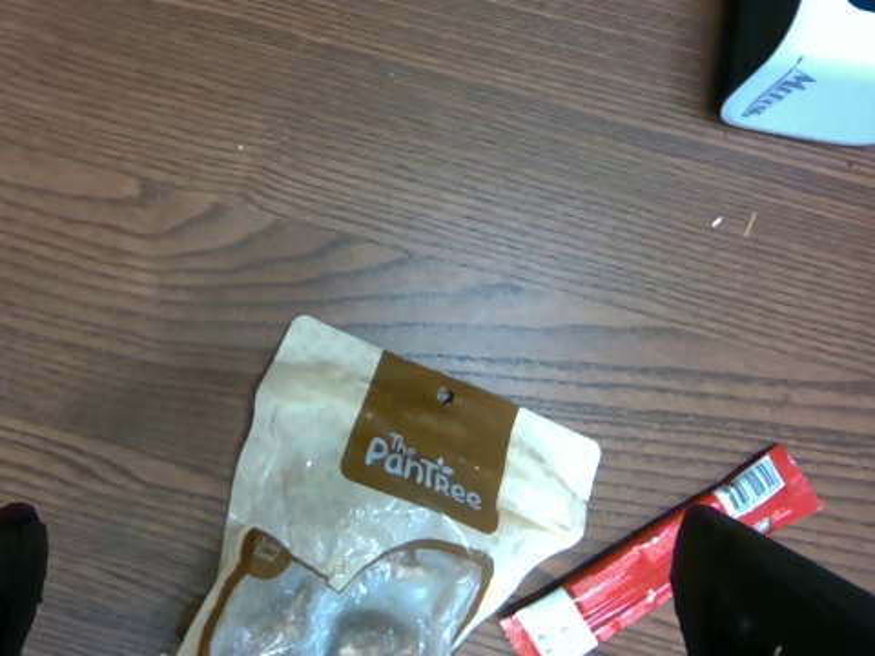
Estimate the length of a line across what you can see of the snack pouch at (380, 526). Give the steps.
True size ≈ 13.4 cm
Endpoints: (233, 482), (526, 571)
Size in pixels = sqrt((526 - 233)^2 + (571 - 482)^2) = 306 px
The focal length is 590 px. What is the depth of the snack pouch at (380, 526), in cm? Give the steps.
Depth = focal length * true size / size in pixels = 590 * 13.4 / 306 = 25.8 cm
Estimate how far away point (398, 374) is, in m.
0.274
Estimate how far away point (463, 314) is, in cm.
28.3
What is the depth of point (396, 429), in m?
0.255
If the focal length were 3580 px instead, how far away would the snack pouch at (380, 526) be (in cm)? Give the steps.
Depth = focal length * true size / size in pixels = 3580 * 13.4 / 306 = 156.8 cm
